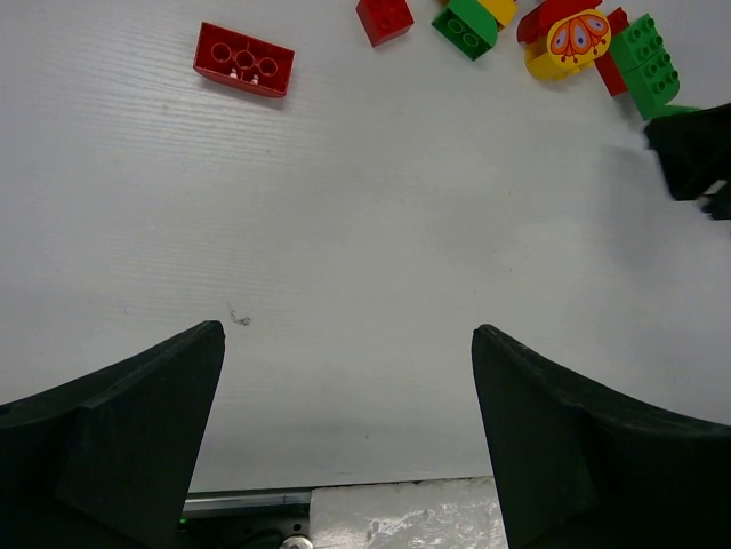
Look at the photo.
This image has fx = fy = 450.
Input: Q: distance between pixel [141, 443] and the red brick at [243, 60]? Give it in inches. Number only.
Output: 11.5
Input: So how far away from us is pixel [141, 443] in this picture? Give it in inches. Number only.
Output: 3.8
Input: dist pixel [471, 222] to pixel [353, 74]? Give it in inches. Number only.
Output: 6.0
